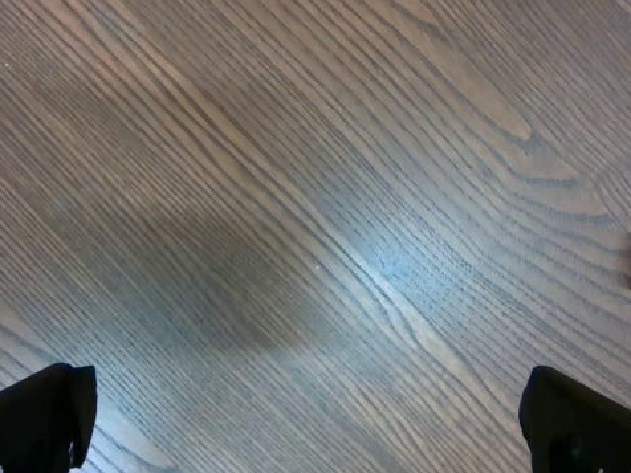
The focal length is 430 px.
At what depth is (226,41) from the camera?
239 millimetres

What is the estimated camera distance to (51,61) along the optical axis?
0.227 m

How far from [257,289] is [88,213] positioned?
103mm

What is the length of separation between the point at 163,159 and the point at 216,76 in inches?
2.18

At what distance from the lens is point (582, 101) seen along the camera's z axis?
0.263m

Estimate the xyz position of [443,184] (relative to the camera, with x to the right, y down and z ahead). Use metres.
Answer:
(0.074, -0.030, 0.254)

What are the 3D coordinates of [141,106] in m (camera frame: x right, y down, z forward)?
(-0.097, -0.072, 0.234)

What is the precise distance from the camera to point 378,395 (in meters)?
0.252

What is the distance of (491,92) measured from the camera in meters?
0.256

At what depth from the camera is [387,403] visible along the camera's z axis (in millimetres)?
253

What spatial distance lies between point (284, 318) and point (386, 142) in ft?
0.383

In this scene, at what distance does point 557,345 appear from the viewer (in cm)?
26.5

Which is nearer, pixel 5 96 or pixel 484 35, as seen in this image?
pixel 5 96

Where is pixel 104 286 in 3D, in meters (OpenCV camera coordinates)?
(-0.118, 0.028, 0.233)

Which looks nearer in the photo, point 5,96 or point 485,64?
point 5,96

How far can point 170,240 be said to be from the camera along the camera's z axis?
0.237 meters

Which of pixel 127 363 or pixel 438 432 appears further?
pixel 438 432

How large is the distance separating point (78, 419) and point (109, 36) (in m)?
0.216

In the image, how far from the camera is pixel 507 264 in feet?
0.852

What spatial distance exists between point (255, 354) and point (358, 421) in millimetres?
73

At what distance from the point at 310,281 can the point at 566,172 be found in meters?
0.165
